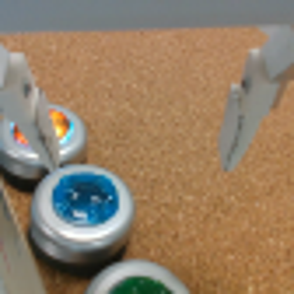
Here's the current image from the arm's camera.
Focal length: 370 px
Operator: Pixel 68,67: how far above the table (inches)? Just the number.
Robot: 0.0
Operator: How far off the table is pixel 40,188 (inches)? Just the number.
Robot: 1.6
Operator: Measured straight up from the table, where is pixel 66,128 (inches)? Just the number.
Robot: 1.6
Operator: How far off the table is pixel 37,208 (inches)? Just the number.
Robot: 1.5
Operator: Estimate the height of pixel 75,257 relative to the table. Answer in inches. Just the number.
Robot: 1.0
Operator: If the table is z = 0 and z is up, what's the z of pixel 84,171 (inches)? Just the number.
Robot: 1.7
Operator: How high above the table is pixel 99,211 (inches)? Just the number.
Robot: 1.6
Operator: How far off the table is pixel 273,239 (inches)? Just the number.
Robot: 0.0
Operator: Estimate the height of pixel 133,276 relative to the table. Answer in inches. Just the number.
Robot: 1.5
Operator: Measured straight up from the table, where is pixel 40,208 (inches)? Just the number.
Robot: 1.5
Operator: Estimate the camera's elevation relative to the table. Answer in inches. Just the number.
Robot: 9.2
